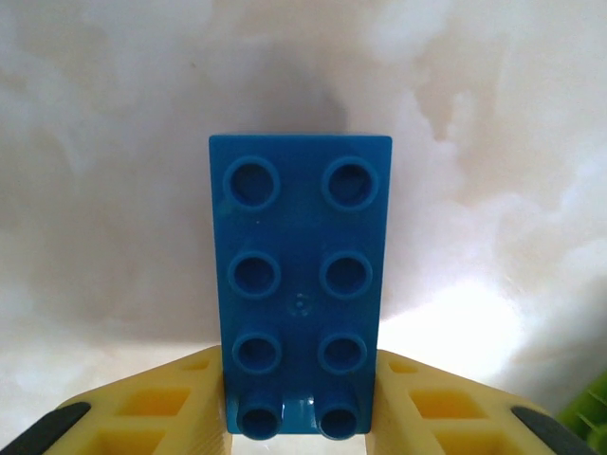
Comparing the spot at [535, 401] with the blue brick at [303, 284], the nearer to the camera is the blue brick at [303, 284].
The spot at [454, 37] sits 81 mm from the camera.
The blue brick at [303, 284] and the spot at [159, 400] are 36 mm apart.
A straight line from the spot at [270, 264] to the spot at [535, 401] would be 105 mm long.
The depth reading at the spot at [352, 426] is 76 mm.
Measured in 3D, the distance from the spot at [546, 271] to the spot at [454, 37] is 67 mm.
